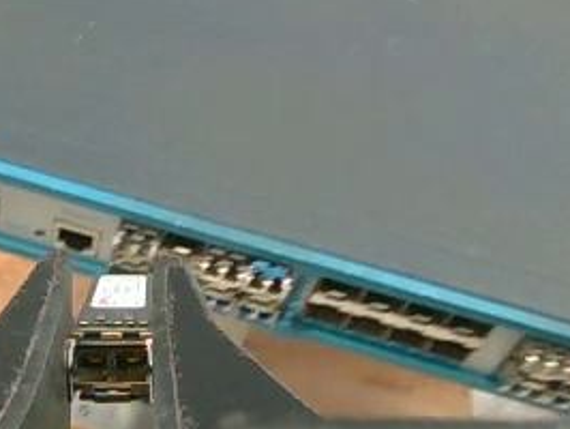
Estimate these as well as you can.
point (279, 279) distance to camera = 27.1 centimeters
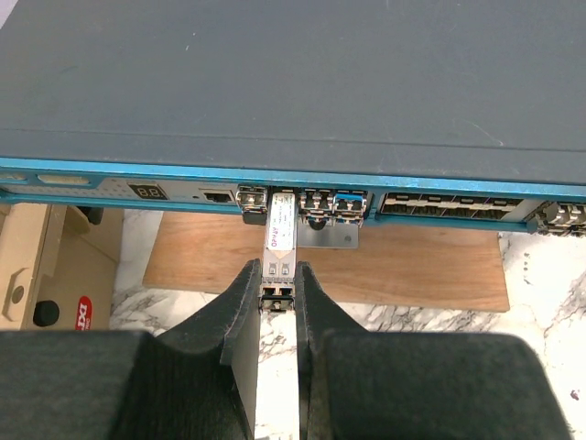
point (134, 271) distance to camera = 47.7 centimeters
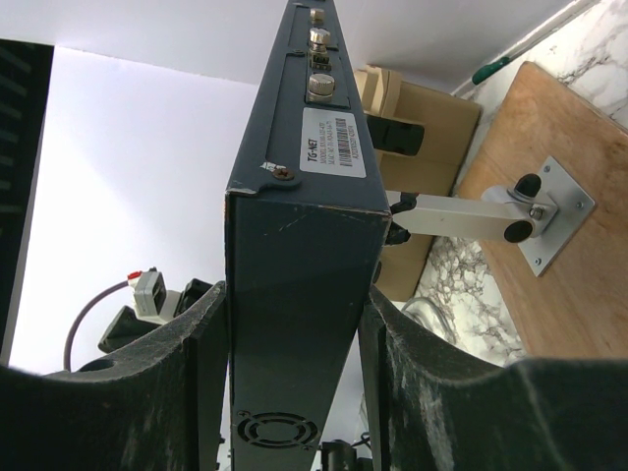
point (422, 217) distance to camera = 36.5 centimeters
